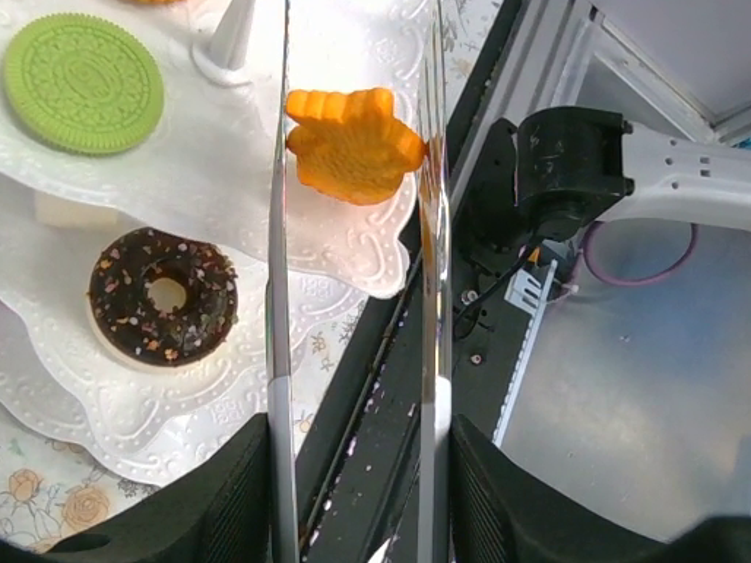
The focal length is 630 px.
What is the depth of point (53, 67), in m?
0.184
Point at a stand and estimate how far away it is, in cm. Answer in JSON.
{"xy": [203, 160], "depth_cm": 20.3}
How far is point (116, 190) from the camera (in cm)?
18.7
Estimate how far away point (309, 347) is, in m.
0.486
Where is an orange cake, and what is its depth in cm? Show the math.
Location: (354, 144)
Endpoints: (287, 148), (425, 145)
Size in pixels = √((425 - 287)² + (148 - 145)²) = 138 px
Physical size ≈ 3.5 cm
Depth = focal length × physical size / size in pixels = 630 × 3.5 / 138 = 16.0 cm
